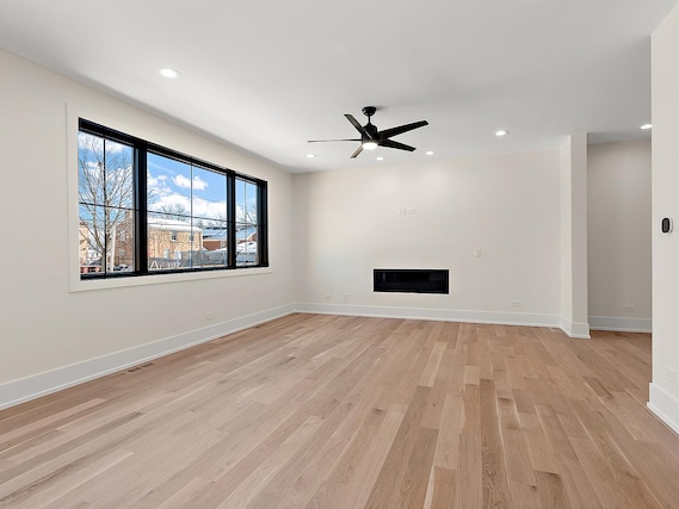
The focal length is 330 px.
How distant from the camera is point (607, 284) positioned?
468cm

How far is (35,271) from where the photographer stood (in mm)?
2828

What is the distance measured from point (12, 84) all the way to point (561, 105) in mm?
4915

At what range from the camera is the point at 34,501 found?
162cm

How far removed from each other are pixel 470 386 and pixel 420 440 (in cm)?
102

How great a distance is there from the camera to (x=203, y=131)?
14.3ft

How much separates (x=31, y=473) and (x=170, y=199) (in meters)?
3.03

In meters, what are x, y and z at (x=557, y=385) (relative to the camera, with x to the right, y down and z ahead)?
(1.88, 1.13, 2.78)

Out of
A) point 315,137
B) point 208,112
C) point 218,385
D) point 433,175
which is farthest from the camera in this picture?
point 433,175

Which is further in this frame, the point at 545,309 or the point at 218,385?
the point at 545,309

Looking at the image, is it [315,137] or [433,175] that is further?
[433,175]

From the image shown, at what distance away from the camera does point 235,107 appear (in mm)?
3601

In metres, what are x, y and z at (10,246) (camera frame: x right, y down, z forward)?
(-2.51, -0.06, 2.69)

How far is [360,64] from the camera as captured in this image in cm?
272

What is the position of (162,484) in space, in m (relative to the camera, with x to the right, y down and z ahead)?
(-0.87, 1.14, 1.70)

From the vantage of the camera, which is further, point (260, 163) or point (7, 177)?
point (260, 163)

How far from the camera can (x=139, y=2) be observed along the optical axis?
6.89 ft

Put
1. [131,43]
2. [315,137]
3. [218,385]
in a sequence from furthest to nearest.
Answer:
[315,137]
[218,385]
[131,43]

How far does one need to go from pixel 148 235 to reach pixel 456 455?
12.2 ft

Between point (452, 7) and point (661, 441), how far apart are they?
2939mm

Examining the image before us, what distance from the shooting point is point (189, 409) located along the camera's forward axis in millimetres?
2515

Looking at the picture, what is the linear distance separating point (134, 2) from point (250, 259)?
154 inches

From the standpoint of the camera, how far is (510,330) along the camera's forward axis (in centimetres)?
477
